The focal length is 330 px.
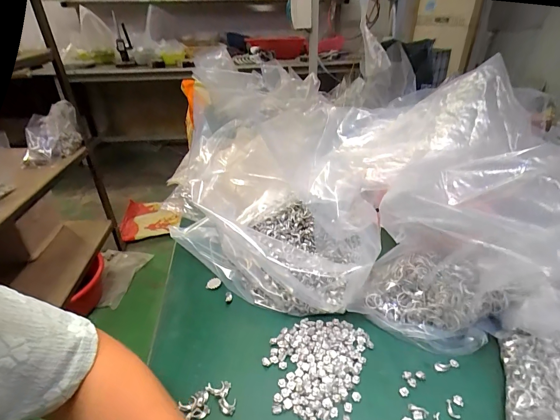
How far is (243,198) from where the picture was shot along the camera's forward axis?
62.3 cm

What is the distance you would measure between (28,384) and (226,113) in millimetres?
965

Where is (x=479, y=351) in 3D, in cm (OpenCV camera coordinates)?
(23.8, 16.9, 39.5)

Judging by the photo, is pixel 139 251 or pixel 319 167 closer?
pixel 319 167

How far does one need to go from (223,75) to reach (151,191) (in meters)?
1.268

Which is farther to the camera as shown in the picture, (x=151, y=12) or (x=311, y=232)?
(x=151, y=12)

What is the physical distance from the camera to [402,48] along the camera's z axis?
83.4cm

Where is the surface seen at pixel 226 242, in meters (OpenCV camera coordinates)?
(-0.077, 0.046, 0.475)

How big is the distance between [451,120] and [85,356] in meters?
0.456

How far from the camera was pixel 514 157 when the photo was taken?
36.5 cm

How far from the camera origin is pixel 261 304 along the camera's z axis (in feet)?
1.524

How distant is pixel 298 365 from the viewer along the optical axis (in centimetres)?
38.1

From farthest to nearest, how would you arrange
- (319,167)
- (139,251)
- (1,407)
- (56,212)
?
(139,251), (56,212), (319,167), (1,407)

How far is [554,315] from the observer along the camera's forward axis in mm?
383

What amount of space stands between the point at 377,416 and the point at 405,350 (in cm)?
9.2

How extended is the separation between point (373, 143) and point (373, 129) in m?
0.032

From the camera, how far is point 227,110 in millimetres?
1076

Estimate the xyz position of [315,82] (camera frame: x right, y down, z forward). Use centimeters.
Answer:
(9.9, -35.0, 91.3)

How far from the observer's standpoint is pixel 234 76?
3.230 ft

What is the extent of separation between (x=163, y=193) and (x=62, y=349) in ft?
6.270

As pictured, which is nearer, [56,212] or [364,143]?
[364,143]

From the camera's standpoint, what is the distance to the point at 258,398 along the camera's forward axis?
1.158 ft

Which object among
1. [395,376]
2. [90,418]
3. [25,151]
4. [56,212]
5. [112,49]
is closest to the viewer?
[90,418]
